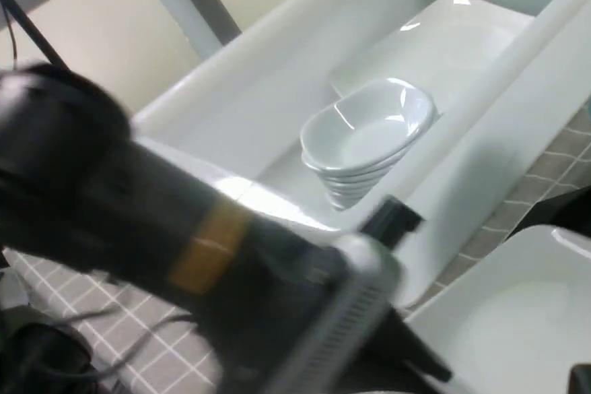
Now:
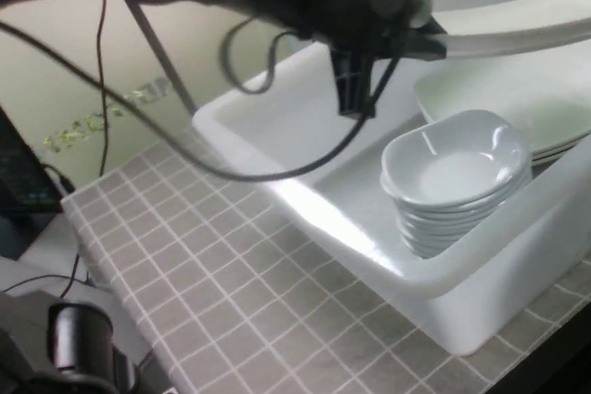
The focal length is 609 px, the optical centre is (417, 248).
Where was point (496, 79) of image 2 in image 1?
[403, 57]
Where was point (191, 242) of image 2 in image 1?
hidden
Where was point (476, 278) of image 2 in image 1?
hidden
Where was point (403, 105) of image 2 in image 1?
[321, 95]
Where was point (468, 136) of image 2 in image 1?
[379, 105]
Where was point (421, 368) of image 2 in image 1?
hidden
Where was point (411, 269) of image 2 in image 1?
[334, 222]
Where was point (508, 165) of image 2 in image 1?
[416, 120]
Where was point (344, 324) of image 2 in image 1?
hidden
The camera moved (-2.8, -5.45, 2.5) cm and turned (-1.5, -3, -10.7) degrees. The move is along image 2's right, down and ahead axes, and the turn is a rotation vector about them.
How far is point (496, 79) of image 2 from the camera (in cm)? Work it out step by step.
Same point in image 1: (403, 57)
Lens distortion: small
With the camera's turn undone = (403, 57) rotated by (1.5, 3, 10.7) degrees = (472, 43)
Disparity in y = 43 − 79 = -36 px
Pixels from centre = 43 − 248 = -205 px
Depth = (focal length × move down − pixels from centre × move ahead) / disparity = (609 × (-5.45) − (-205) × 2.5) / (-36) = (-3319.05 − (-512.5)) / (-36) = -2806.55 / (-36) = 78.0 cm
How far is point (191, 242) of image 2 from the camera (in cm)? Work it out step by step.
Same point in image 1: hidden, so can't triangulate
Depth ≈ 73.7 cm
